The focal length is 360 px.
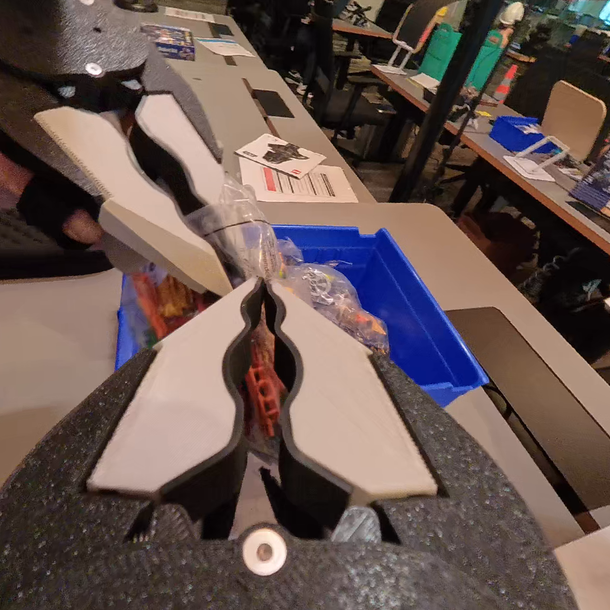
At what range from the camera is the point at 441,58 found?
2711mm

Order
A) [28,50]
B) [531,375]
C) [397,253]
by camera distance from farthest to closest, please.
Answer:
[531,375], [397,253], [28,50]

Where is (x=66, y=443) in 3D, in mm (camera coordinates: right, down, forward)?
(-46, 27, 65)

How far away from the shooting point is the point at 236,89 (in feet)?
4.357

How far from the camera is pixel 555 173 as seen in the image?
6.266ft

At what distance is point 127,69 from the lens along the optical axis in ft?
0.508

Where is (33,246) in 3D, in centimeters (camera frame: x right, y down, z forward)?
(-30.2, -6.5, 37.6)

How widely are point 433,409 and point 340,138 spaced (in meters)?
3.630

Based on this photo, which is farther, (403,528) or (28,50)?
(28,50)

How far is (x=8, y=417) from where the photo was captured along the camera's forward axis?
28.5cm

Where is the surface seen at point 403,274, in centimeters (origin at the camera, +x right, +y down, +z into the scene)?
(10.2, -3.1, 40.1)

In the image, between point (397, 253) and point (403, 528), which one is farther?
point (397, 253)

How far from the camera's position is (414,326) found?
0.384 meters

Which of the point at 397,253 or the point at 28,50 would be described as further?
the point at 397,253

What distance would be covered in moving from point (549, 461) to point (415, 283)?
0.229m

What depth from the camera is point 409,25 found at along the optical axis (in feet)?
8.956

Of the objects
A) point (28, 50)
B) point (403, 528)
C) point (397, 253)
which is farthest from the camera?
point (397, 253)

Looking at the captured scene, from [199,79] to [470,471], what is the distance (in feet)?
5.148

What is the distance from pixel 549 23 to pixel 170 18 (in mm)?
5237

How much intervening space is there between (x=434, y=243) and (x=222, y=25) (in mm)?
2266

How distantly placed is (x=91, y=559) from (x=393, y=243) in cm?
40.6

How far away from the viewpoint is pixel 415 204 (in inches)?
28.59

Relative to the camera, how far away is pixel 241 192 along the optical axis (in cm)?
16.8
